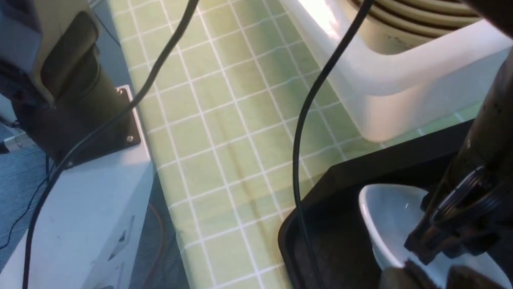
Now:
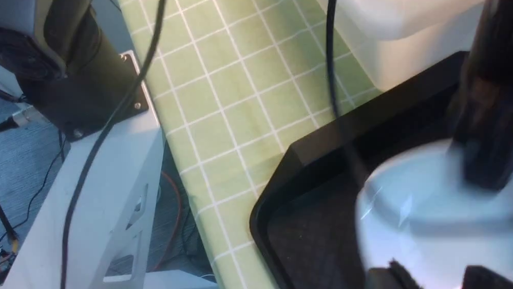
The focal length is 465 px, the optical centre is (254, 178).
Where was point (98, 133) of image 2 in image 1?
[89, 163]
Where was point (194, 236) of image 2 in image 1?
[175, 269]
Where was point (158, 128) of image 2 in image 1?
[149, 162]
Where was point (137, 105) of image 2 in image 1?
[130, 138]
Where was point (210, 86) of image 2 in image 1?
[204, 124]
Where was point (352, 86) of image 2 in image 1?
[340, 133]
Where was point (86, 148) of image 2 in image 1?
[75, 177]
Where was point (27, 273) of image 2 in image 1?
out of view
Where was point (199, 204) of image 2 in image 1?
[186, 239]
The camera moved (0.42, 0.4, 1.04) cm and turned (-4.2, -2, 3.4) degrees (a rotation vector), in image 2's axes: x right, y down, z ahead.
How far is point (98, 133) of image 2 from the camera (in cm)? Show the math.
Match in image 1: (89, 163)
Lens distortion: small
Without the rotation = (89, 163) rotated by (4.2, 2, -3.4) degrees = (105, 138)
Parallax in x = 105 - 98 = 7 px, too small to triangulate
Estimated depth ~ 51.1 cm
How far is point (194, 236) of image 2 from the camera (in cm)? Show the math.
Match in image 1: (175, 269)
Lens distortion: small
Without the rotation = (175, 269) rotated by (4.2, 2, -3.4) degrees = (197, 238)
Parallax in x = 197 - 194 = 3 px, too small to triangulate
Estimated depth ~ 121.1 cm
